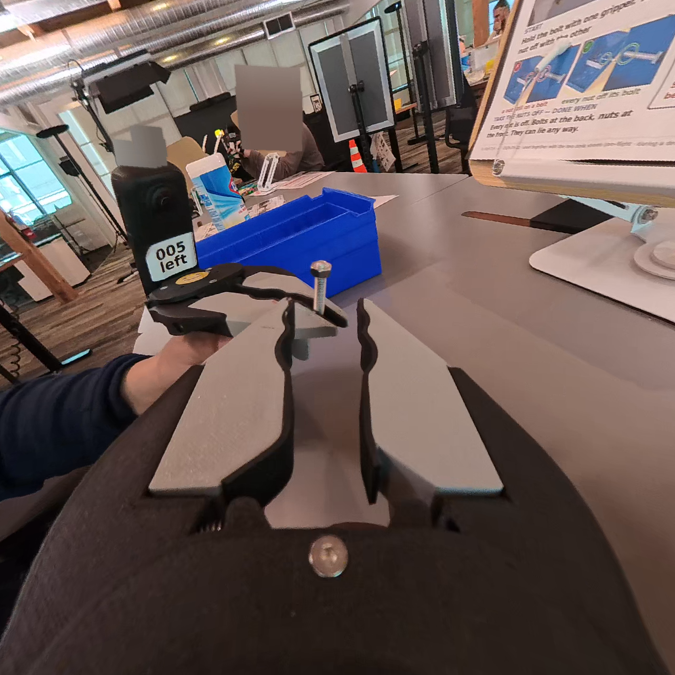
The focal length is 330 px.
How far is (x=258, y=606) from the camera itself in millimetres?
45

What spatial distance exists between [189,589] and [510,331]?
0.311 metres

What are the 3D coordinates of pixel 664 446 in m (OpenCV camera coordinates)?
(0.183, 0.061, 0.191)

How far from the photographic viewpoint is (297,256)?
0.400m

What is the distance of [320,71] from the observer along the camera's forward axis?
113.5 centimetres

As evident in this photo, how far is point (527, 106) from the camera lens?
11.06 inches

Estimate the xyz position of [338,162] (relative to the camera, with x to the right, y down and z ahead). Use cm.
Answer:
(-0.1, -117.2, 215.4)

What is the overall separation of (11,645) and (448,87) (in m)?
1.143

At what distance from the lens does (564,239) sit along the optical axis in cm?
38.4

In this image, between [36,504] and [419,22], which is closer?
[36,504]

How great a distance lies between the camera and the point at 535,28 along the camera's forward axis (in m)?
0.277

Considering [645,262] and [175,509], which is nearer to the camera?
[175,509]

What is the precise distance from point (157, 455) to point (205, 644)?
0.037m

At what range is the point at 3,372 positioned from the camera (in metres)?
1.582

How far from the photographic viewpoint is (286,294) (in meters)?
0.200

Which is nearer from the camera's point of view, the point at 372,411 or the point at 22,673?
the point at 22,673

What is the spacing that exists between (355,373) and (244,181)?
2.363 metres

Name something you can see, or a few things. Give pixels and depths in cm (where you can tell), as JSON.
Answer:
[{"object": "bolt", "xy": [320, 290], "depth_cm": 16.9}, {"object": "blue bin", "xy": [296, 234]}]
